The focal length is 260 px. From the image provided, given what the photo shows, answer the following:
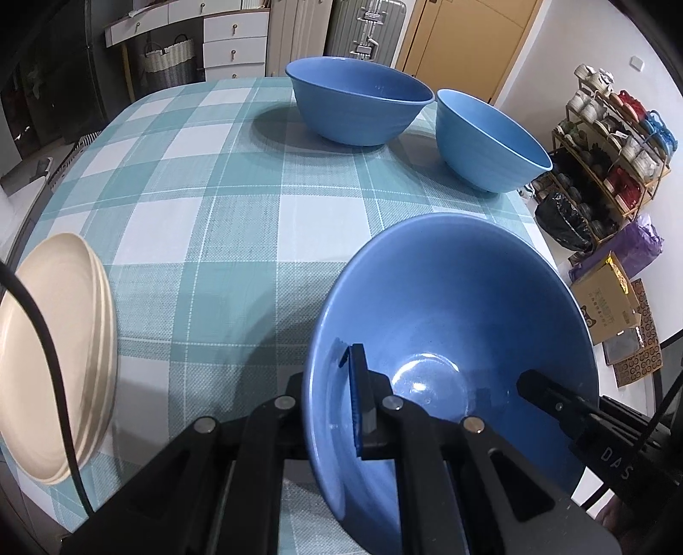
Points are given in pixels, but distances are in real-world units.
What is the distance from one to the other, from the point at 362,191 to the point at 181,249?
0.554 feet

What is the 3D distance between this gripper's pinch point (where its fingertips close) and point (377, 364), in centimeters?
2.8

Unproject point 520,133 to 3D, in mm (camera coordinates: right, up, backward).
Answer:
(259, 213, -261)

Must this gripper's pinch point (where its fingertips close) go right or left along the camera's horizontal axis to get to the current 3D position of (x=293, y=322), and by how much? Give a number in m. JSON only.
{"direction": "left", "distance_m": 0.029}

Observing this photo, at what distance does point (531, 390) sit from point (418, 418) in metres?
0.11

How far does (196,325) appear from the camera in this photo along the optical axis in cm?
15.4

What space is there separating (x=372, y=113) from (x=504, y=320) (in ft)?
0.66

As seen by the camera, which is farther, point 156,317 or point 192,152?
point 192,152

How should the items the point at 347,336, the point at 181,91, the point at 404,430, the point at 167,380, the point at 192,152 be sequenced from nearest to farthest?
the point at 404,430, the point at 347,336, the point at 167,380, the point at 192,152, the point at 181,91

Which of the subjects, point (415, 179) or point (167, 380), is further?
point (415, 179)

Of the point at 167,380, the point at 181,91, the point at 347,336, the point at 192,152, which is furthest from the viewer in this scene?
the point at 181,91

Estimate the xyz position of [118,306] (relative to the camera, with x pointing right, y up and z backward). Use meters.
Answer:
(-0.166, -0.017, -0.146)

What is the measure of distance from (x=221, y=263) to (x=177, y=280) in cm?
3.7

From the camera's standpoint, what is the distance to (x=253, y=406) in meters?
0.14

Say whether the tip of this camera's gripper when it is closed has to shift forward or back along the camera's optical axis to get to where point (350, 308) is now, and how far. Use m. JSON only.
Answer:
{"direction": "back", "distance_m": 0.027}

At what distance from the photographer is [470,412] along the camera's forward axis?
0.15 meters

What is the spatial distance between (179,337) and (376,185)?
0.718ft

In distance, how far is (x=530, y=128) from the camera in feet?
4.27

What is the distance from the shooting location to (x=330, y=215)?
0.710ft

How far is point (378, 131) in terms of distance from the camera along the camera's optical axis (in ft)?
0.75

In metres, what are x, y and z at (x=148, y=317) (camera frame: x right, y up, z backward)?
(-0.134, -0.024, -0.148)

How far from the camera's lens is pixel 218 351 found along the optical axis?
0.15 metres

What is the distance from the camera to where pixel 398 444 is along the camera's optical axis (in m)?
0.07

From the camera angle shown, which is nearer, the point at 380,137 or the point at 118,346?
the point at 118,346

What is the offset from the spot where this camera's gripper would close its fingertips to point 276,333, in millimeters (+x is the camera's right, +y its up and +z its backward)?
(-39, 3, -32)

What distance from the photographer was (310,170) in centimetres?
24.2

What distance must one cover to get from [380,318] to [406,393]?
2.23 inches
